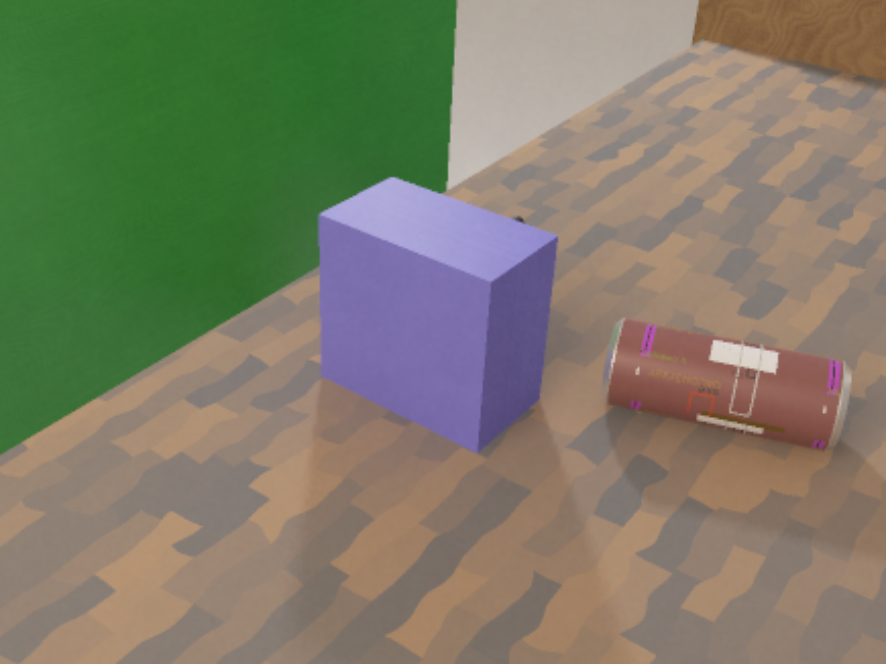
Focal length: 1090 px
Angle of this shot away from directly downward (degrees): 57
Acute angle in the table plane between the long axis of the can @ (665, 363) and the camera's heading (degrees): 74
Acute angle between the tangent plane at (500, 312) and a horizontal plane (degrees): 90
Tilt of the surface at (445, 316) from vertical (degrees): 0
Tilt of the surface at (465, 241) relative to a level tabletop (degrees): 0
